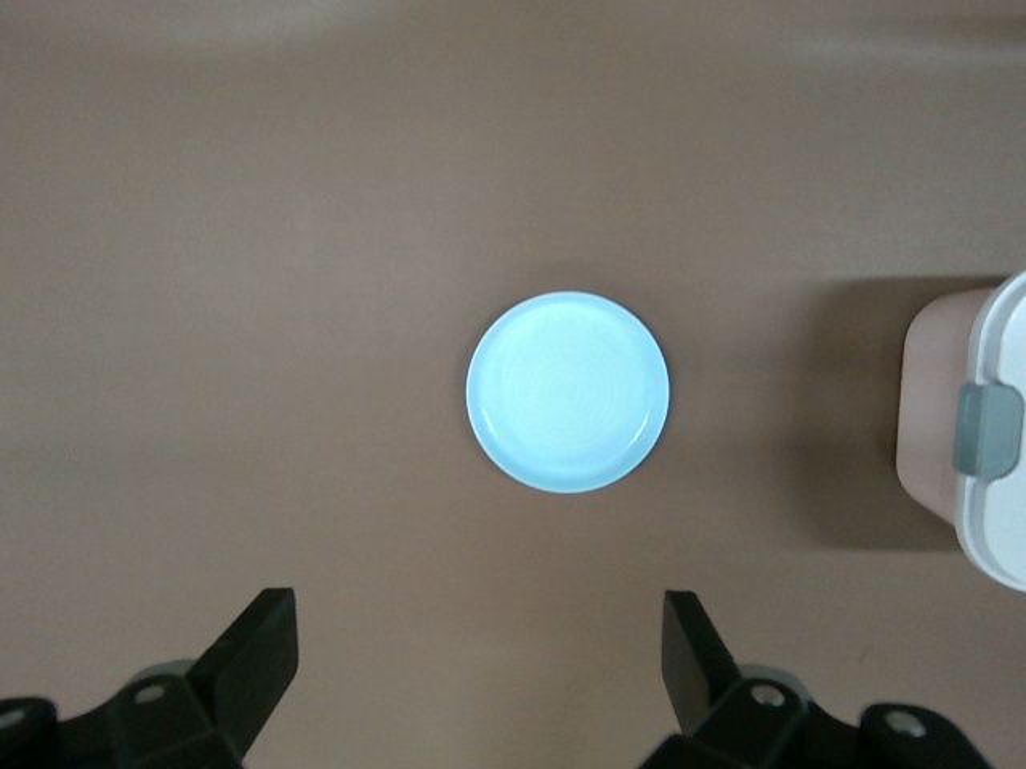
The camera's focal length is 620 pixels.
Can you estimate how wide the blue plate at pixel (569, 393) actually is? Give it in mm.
187 mm.

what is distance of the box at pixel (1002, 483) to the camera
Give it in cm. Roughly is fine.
43 cm.

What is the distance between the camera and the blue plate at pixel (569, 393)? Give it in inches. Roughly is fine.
23 in.

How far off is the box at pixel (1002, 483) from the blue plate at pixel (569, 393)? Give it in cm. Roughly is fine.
33 cm.

